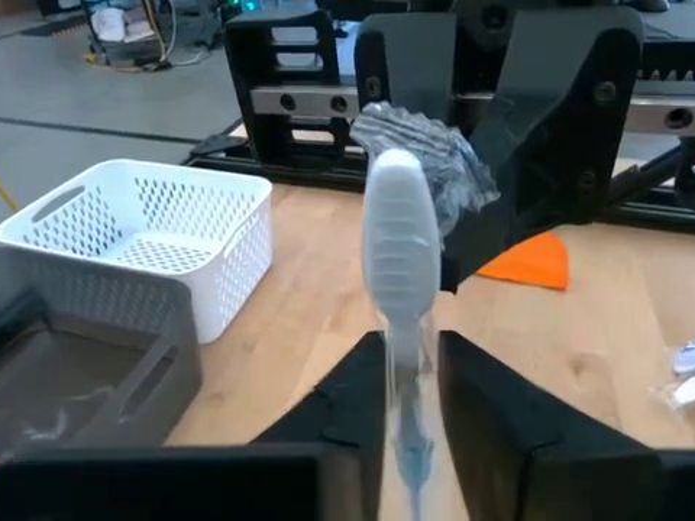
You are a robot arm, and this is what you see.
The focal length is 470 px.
1. What's the spatial distance between pixel column 236, row 352 and pixel column 643, row 103, in cm?
33.3
2. At what distance from the camera does pixel column 257, row 395 appear, in cm?
35.0
3. Need depth of pixel column 411, row 300 from the camera. Give it in cm.
8.4
4. What distance is pixel column 643, row 103 from the camera at, in cm?
12.3
5. is pixel column 301, row 48 nearer to camera compared to pixel column 569, row 112
No.
6. In terms of distance to the camera, which is greater: pixel column 663, row 54 or pixel column 236, row 352?
pixel column 236, row 352
7. How much distance lies between pixel column 257, row 395 and pixel column 663, row 54, point to point, in cm?
31.5
